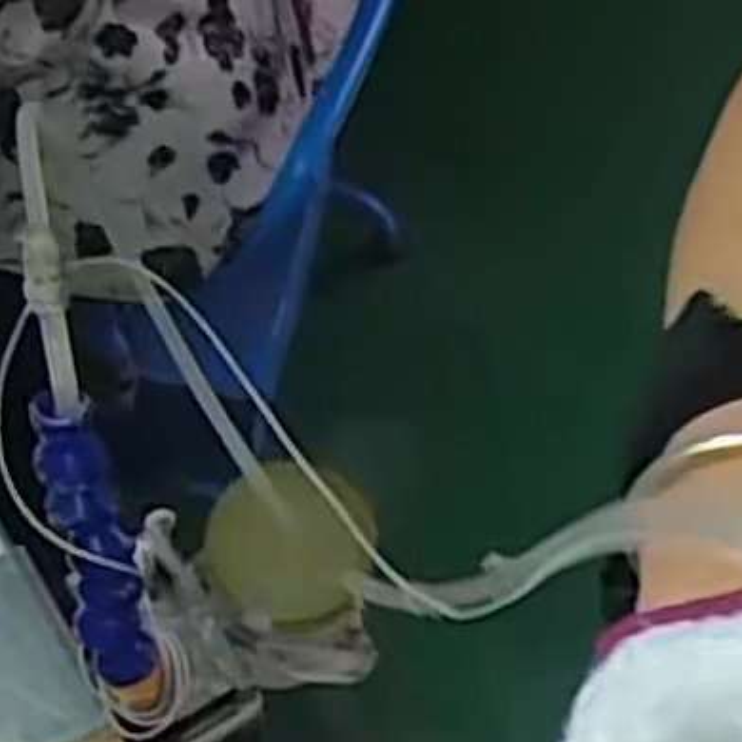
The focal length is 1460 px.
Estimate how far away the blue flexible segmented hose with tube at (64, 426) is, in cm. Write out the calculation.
Endpoints: (18, 111), (152, 707)
Physical span: about 21.7 cm
Apparent span = sqrt((152 - 18)^2 + (707 - 111)^2) = 611 px
Depth = focal length * physical span / apparent span = 1460 * 21.7 / 611 = 51.9 cm
